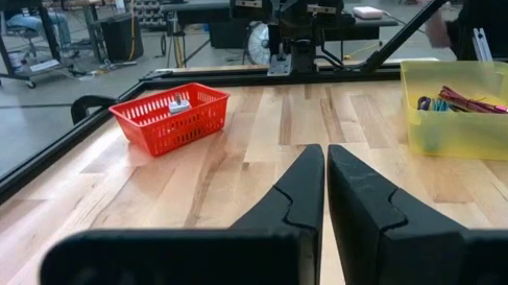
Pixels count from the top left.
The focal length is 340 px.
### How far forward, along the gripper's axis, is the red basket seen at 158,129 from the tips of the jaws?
32.1 cm.

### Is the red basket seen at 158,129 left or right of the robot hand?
left

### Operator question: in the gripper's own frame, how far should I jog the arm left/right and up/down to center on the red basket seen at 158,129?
19.7 cm left, 13.9 cm down.

